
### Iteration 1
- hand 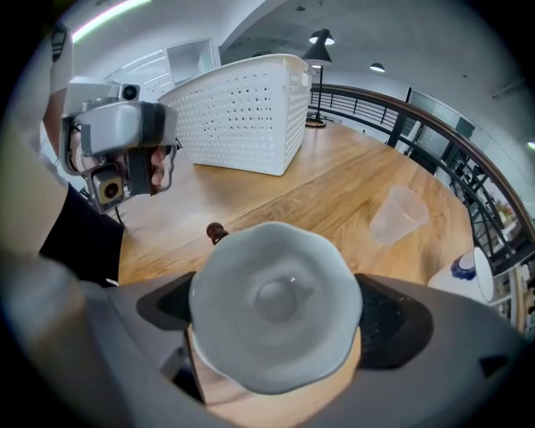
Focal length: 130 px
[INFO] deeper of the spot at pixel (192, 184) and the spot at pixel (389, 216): The spot at pixel (192, 184).
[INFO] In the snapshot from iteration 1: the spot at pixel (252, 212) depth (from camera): 218mm.

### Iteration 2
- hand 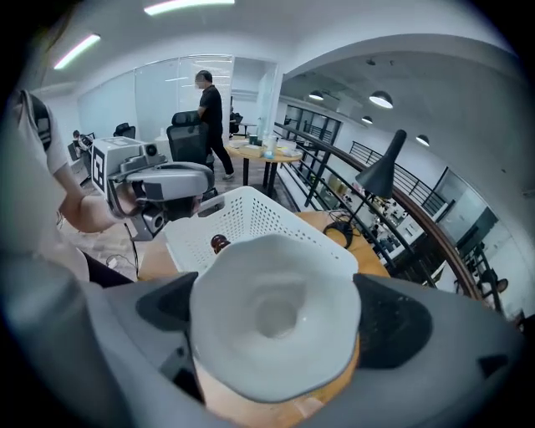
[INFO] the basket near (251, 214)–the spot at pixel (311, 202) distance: 1432mm.
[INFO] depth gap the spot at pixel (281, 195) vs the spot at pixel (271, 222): 1747mm.

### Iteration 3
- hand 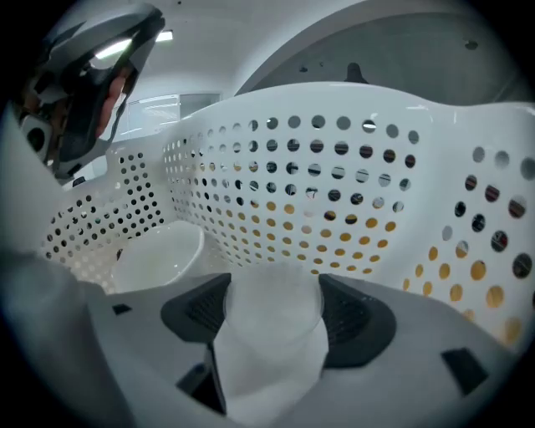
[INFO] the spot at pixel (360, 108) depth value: 59mm.
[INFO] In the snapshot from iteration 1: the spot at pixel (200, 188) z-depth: 269mm.
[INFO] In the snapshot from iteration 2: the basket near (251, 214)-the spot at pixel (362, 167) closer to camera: The basket near (251, 214).
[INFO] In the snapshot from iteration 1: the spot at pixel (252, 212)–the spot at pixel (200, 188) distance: 157mm.
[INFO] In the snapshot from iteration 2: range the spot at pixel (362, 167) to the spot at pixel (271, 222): 1014mm.
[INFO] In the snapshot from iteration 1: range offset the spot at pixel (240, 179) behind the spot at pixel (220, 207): 50mm.
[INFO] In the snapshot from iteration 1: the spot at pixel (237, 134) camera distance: 216mm.
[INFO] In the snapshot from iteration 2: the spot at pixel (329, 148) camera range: 1234mm.
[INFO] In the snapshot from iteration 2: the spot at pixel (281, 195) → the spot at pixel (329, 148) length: 1082mm.
